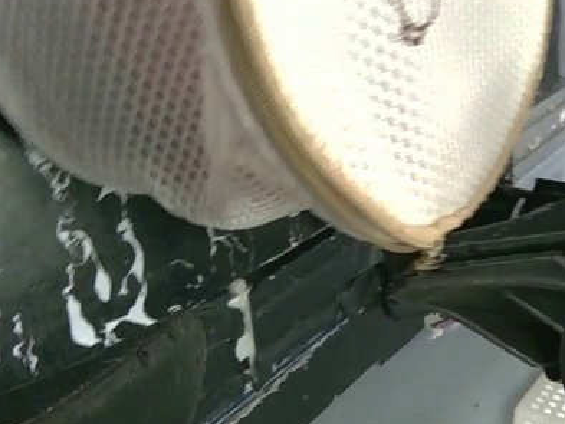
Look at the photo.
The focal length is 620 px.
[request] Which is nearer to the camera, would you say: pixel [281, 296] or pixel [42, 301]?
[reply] pixel [42, 301]
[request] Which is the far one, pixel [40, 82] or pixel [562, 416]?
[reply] pixel [562, 416]
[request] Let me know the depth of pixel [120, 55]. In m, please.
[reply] 0.173 m
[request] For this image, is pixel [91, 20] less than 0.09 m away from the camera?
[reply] no
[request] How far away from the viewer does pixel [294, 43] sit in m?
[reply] 0.152 m
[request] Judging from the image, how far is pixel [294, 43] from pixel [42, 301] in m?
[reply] 0.167 m
